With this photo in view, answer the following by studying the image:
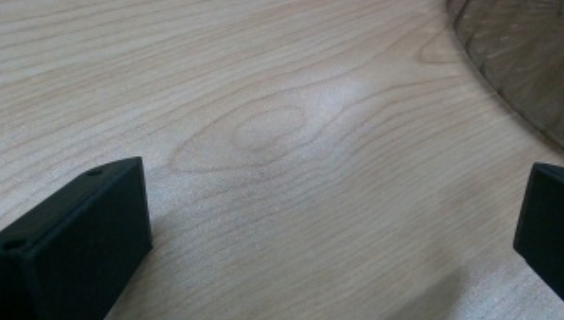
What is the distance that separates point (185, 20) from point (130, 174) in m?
0.077

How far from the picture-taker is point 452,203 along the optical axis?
113 mm

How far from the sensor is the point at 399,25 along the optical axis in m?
0.148

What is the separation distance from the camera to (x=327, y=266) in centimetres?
10.0

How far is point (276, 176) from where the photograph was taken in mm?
111

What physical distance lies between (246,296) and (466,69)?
0.374 feet

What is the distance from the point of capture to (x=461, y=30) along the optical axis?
0.484ft

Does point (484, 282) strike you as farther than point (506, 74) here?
No

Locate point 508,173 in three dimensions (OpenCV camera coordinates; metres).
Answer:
(0.074, 0.004, 0.120)

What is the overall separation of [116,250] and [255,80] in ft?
0.237

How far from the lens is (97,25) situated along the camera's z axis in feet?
0.427

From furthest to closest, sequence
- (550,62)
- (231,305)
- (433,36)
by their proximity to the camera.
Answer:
(433,36) → (550,62) → (231,305)

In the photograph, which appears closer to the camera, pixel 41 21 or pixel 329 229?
pixel 329 229

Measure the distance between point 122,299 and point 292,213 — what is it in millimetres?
47

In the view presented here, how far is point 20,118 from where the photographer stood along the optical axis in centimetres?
11.0

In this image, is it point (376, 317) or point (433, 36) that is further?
point (433, 36)

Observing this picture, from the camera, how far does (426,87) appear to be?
134mm

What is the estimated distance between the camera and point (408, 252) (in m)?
0.104

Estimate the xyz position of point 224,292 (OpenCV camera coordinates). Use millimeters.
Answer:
(-14, 33, 94)

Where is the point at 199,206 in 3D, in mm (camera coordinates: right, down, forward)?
(-22, 13, 104)

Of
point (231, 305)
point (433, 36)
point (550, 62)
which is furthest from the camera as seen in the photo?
point (433, 36)

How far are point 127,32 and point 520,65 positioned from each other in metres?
0.135
